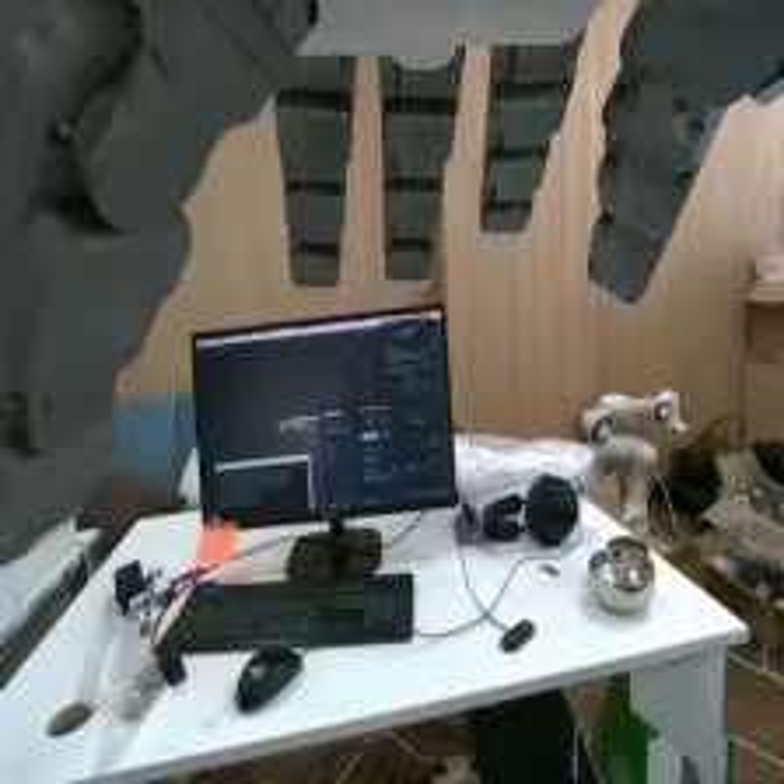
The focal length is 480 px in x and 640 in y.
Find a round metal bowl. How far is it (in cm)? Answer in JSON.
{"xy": [621, 575], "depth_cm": 83.1}
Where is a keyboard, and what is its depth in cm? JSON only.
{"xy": [306, 614], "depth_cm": 86.8}
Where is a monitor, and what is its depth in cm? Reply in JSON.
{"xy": [323, 421], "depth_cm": 101.9}
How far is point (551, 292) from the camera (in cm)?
276.8
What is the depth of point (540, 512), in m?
1.03
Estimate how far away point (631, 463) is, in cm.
267.5
